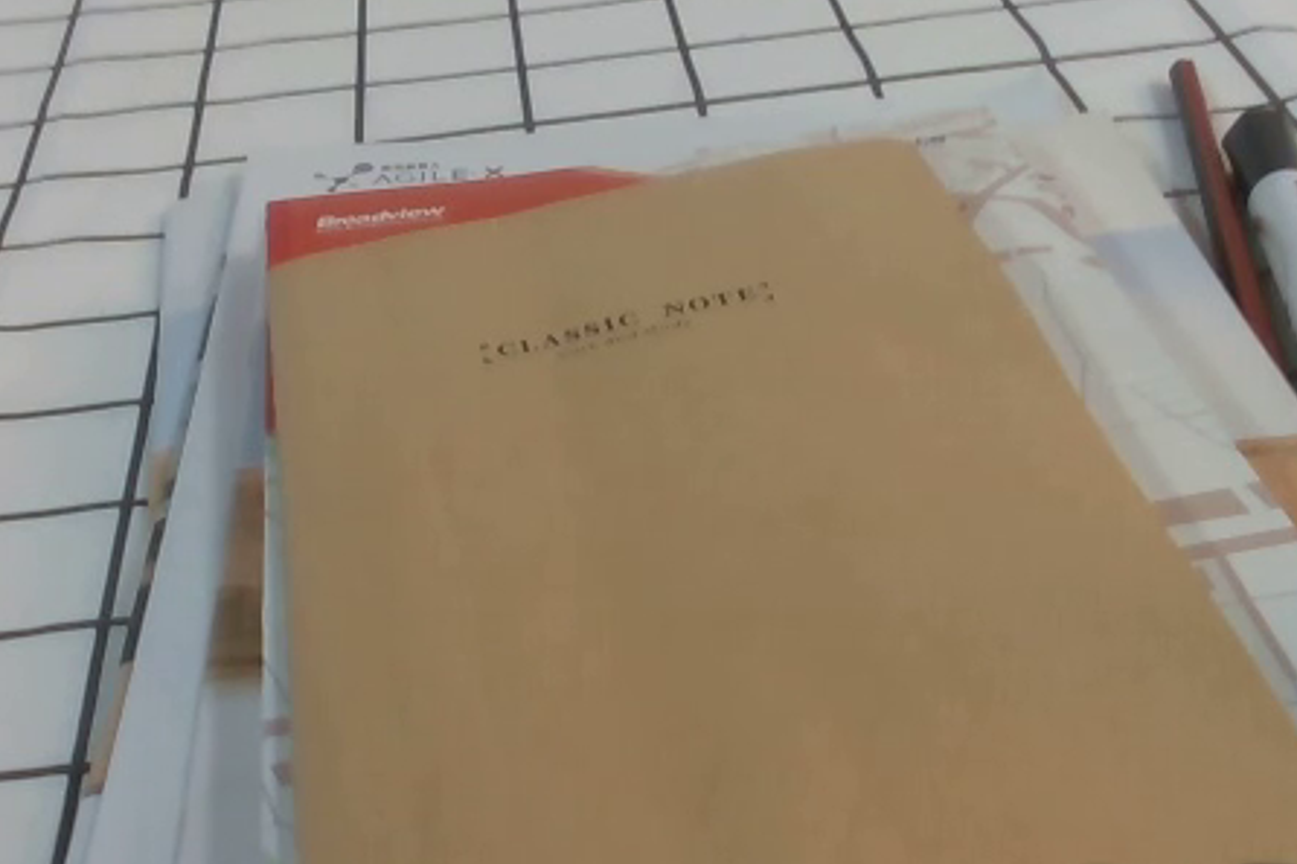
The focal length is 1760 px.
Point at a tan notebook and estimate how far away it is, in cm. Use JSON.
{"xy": [760, 580], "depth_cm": 28.1}
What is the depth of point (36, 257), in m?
0.459
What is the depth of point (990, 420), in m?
0.304
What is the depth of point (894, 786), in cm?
24.6
